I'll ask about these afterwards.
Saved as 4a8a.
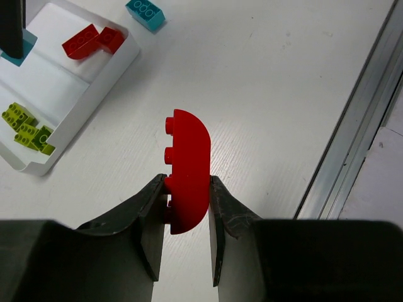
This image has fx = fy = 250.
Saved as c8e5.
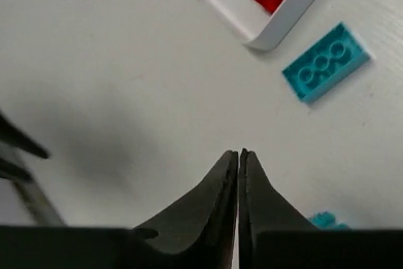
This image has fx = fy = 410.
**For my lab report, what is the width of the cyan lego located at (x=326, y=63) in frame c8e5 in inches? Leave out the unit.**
1.4

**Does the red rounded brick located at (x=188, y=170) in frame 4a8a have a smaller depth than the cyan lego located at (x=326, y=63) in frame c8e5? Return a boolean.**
true

